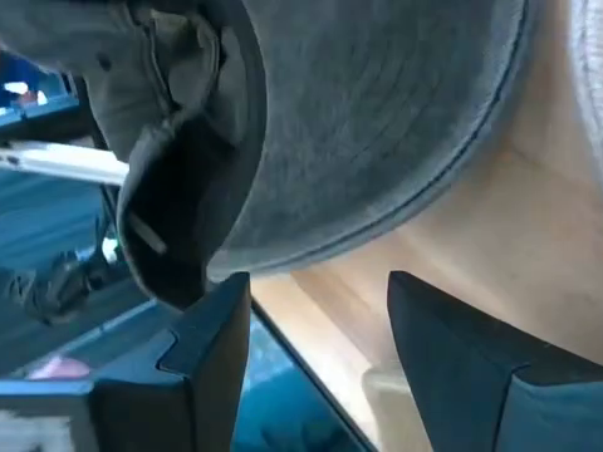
Input: What's the depth of the spot at pixel column 8, row 350 in this frame (inches)? Reply in plain English.
Output: It's roughly 91.6 inches from the lens.
Input: What's the depth of the spot at pixel column 439, row 377 in this frame (inches)? Reply in plain English.
Output: It's roughly 3.2 inches from the lens.
Input: What's the depth of the spot at pixel column 204, row 368 in this frame (inches)? Reply in plain English.
Output: It's roughly 2.4 inches from the lens.
Input: What's the depth of the spot at pixel column 545, row 269 in this frame (inches)? Reply in plain English.
Output: It's roughly 3.6 inches from the lens.
Input: What's the depth of the spot at pixel column 411, row 211 in this frame (inches)? Reply in plain English.
Output: It's roughly 4.1 inches from the lens.
Input: What's the depth of the spot at pixel column 327, row 319 in this frame (inches)? Reply in plain English.
Output: It's roughly 7.6 inches from the lens.
